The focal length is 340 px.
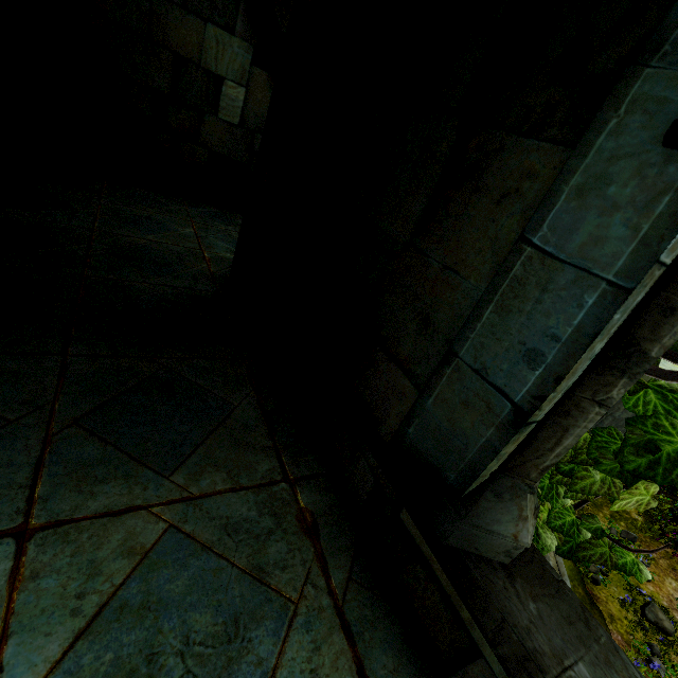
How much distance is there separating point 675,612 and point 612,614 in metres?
2.32

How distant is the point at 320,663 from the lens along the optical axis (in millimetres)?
1003

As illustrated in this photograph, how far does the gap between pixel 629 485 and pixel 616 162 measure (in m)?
0.94

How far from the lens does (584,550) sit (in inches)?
50.8

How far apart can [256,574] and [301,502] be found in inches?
12.8

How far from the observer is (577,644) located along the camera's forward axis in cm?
94

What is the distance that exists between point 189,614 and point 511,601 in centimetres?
93

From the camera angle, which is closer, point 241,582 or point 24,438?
point 241,582

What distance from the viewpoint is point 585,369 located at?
0.85m

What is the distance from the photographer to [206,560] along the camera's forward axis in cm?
112

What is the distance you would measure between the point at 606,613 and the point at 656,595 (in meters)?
2.33

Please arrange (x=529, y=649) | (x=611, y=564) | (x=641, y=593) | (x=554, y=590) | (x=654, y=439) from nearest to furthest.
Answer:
(x=529, y=649)
(x=654, y=439)
(x=554, y=590)
(x=611, y=564)
(x=641, y=593)

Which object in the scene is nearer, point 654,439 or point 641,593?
point 654,439

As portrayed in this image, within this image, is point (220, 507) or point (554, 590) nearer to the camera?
point (554, 590)

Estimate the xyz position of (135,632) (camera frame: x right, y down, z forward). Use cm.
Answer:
(-55, 79, 92)

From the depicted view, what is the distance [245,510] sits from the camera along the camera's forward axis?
1.31m

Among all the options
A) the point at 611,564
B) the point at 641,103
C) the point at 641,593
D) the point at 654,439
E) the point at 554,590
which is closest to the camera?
the point at 641,103

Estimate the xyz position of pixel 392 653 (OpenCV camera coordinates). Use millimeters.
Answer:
(172, 1012, 1092)

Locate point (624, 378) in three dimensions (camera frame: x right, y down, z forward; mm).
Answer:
(710, 99, 843)

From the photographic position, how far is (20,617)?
0.86 metres

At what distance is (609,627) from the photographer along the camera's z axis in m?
7.46

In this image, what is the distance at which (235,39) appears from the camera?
13.1 feet

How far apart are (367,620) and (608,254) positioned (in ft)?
4.28
